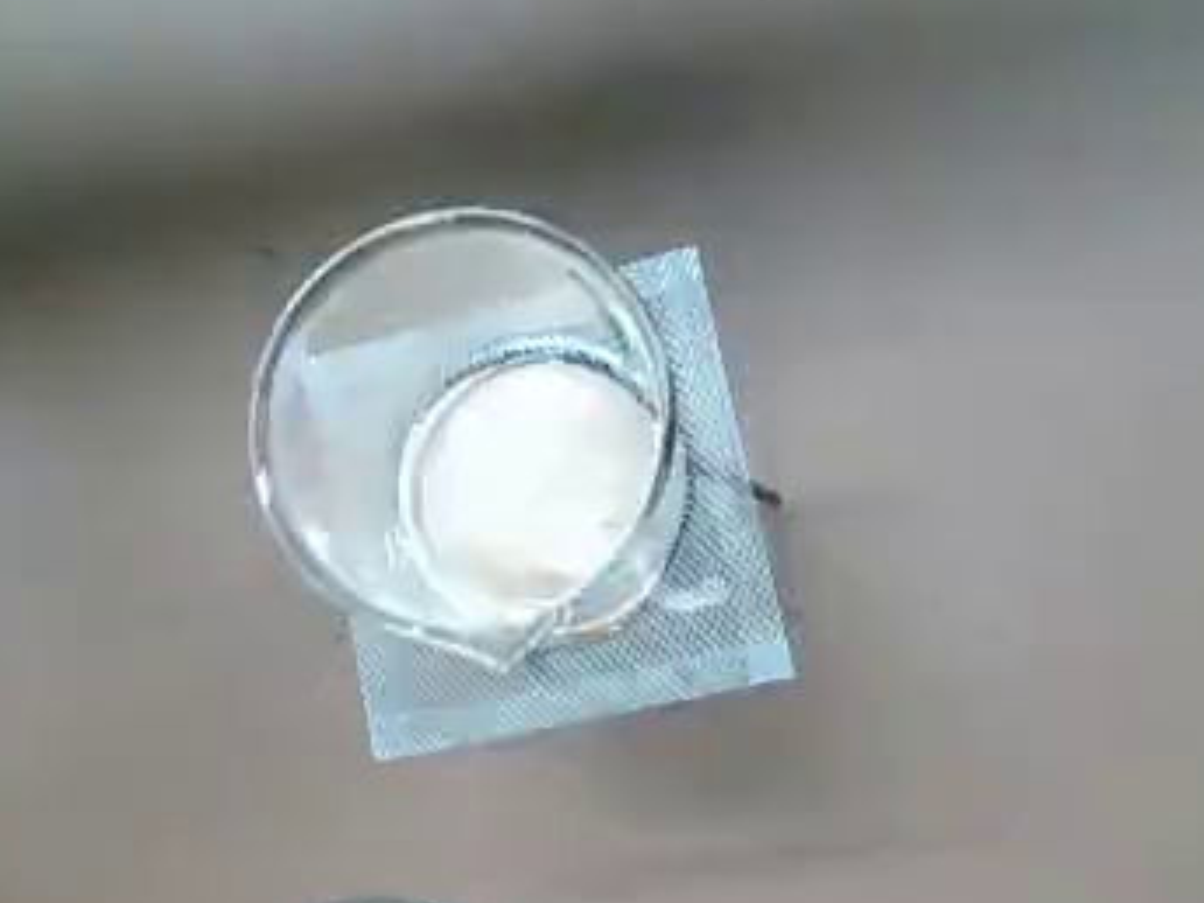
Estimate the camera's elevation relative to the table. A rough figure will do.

52 cm.

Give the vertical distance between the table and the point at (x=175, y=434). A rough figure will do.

0 cm.

